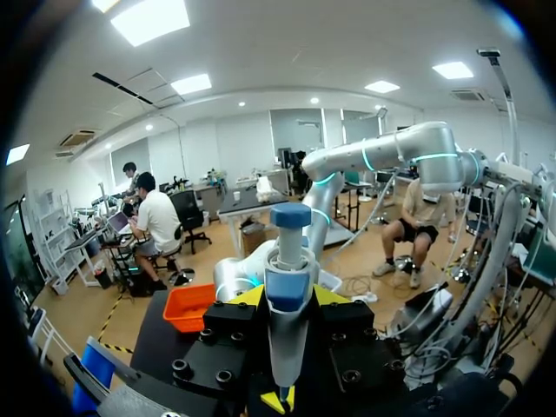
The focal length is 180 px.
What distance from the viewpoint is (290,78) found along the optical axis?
8.811 ft

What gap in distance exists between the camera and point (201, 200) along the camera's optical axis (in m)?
3.562

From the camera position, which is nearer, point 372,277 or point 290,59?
point 372,277

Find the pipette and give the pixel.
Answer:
[287,296]

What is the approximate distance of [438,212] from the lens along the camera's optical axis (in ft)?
4.257

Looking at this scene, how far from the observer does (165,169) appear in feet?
14.008

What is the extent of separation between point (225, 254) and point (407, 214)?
2286mm

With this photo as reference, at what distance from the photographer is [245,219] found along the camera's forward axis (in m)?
3.110

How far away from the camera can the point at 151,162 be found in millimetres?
4067

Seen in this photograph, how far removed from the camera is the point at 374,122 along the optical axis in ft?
17.307

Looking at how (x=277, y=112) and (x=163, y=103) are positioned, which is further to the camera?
(x=277, y=112)

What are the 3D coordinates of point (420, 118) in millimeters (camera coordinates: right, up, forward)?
(4427, 3288, 4263)

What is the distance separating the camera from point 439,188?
33.5 centimetres

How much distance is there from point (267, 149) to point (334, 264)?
3.975m

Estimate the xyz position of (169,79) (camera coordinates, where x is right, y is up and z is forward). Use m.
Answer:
(-1.652, 1.943, 1.634)

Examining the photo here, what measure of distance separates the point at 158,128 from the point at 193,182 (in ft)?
6.073

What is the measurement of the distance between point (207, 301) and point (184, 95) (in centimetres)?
347.7

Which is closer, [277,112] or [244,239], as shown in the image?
[244,239]
